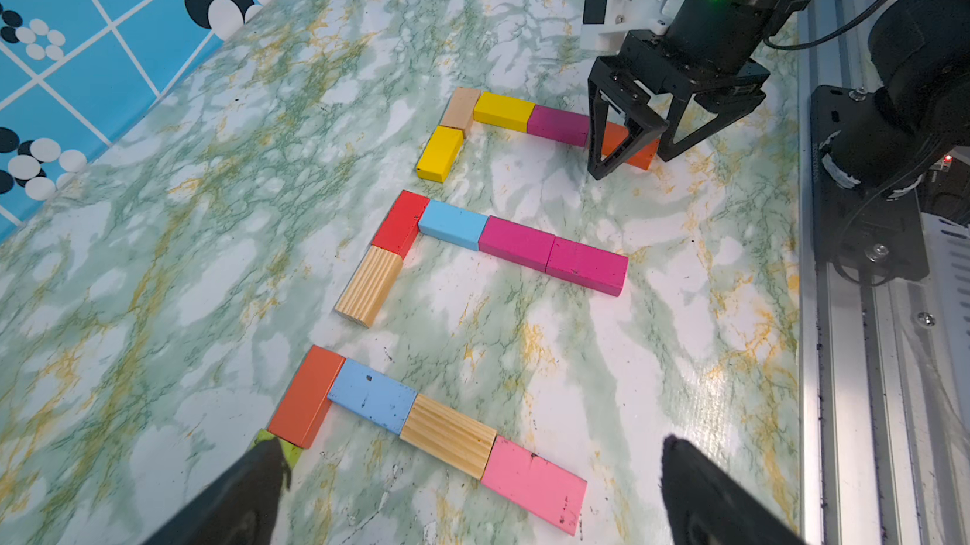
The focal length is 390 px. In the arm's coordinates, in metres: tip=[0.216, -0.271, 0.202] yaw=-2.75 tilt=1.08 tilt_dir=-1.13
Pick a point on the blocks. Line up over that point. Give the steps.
Blocks: pixel (535, 483)
Going straight down, the gripper lands at: (490, 504)
Error right in the picture ~ 0.029 m
Error up in the picture ~ 0.010 m
Picture right, in the arm's axes = (cos(yaw), sin(yaw)) = (cos(-2.75), sin(-2.75)) = (-0.924, -0.382)
Picture up, in the arm's axes = (-sin(yaw), cos(yaw)) = (0.382, -0.924)
Move = error right * picture right + error up * picture up = 0.029 * (-0.924, -0.382) + 0.010 * (0.382, -0.924) = (-0.023, -0.020) m
New position = tip + move = (0.216, -0.271) + (-0.023, -0.020) = (0.193, -0.291) m
Length of the move = sqrt((-0.023)**2 + (-0.020)**2) = 0.030 m
Lined up before moving (within 0.02 m)? 0.030 >= 0.02, so no
